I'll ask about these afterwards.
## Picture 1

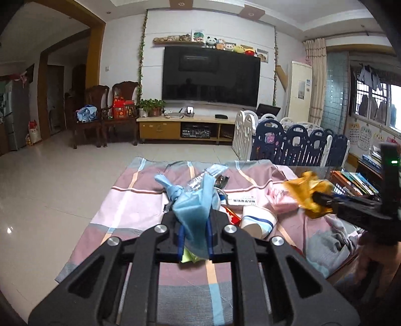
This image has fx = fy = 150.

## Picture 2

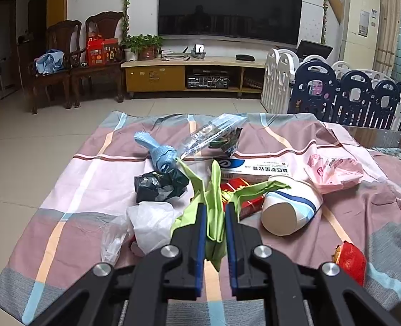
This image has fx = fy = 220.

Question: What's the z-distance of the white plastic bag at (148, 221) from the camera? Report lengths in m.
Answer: 0.21 meters.

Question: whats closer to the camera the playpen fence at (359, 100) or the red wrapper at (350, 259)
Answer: The red wrapper.

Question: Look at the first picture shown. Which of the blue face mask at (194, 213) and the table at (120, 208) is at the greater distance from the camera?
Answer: The table.

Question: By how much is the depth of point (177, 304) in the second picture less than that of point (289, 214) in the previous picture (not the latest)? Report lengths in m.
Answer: 0.15 meters.

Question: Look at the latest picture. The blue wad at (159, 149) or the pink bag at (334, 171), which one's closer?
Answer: The pink bag.

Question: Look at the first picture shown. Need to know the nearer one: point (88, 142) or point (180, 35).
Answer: Point (180, 35).

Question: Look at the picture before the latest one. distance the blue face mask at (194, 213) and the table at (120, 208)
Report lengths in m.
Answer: 0.33 meters.

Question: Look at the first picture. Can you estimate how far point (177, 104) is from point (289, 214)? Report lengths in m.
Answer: 2.42 meters.

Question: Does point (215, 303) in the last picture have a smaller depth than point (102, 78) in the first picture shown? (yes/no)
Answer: Yes.

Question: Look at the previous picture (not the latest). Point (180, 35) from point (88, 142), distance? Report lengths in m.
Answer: 2.44 meters.

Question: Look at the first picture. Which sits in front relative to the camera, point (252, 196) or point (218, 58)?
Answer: Point (252, 196).

